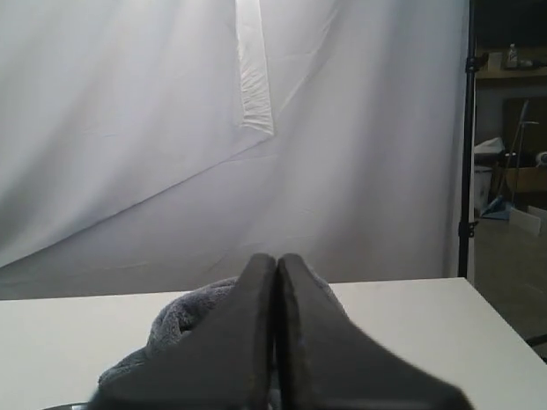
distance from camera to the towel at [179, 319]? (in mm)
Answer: roughly 462 mm
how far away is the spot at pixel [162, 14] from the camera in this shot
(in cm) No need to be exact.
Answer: roughly 102 cm
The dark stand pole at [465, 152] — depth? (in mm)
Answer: roughly 1122 mm
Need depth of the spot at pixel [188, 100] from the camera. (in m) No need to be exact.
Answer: roughly 1.08 m
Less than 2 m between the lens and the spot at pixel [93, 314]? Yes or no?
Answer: yes
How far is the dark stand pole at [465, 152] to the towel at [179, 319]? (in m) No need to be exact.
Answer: roughly 0.92 m
